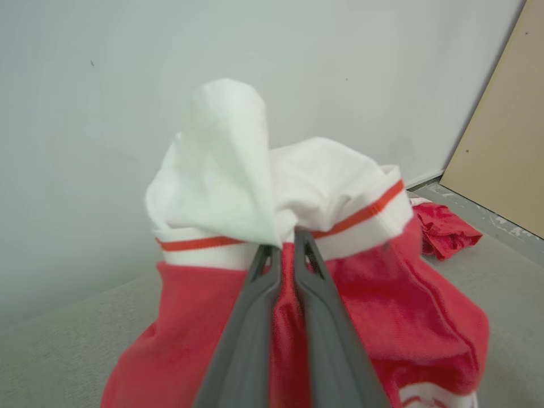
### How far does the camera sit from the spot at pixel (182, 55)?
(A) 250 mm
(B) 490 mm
B

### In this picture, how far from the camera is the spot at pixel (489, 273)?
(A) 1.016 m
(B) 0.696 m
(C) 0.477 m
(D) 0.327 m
C

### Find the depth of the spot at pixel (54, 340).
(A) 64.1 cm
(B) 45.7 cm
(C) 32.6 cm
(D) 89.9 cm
C

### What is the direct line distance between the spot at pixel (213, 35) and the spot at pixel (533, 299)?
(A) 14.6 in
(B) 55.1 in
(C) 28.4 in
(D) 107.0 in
C

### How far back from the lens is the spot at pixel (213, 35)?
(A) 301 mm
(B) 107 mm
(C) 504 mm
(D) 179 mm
C

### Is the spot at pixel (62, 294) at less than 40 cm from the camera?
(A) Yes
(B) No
B

